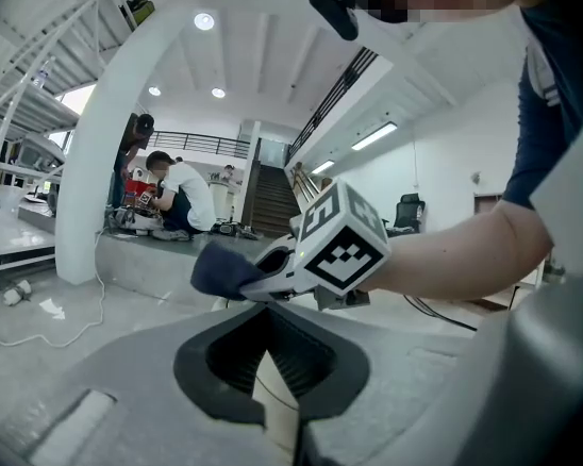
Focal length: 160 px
What depth does the camera see the point at (180, 256) at, in cm? Digits only.
Answer: 74
Is the point at (287, 178) in excess of 270 centimeters from the lens? Reply YES or NO.
Answer: YES
What is the distance between the camera and the point at (164, 89), in cm? Digits only.
Answer: 403
Which one is deeper in the image, the point at (210, 153) or the point at (186, 272)?
Answer: point at (210, 153)
